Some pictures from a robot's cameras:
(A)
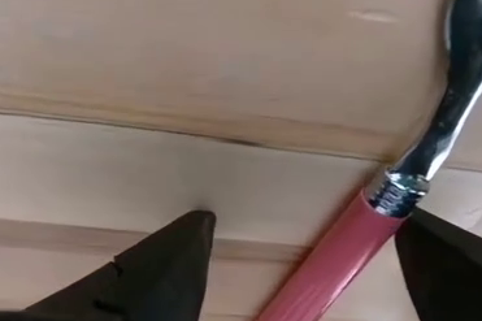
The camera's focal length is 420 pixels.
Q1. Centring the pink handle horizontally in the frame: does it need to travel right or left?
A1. Left

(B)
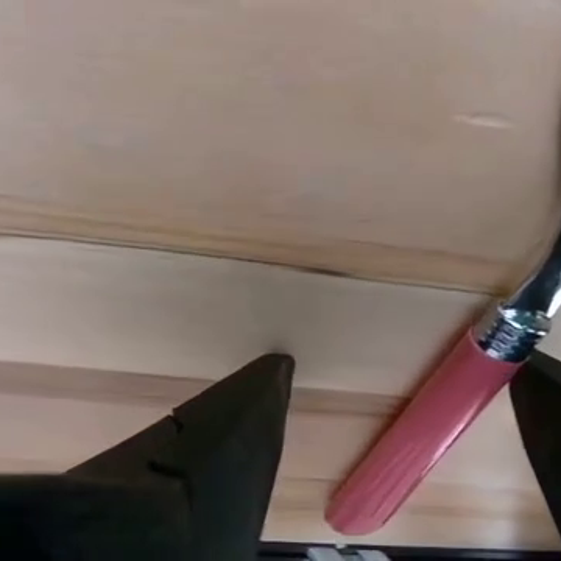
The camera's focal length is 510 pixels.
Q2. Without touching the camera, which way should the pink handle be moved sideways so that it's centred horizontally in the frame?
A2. Left

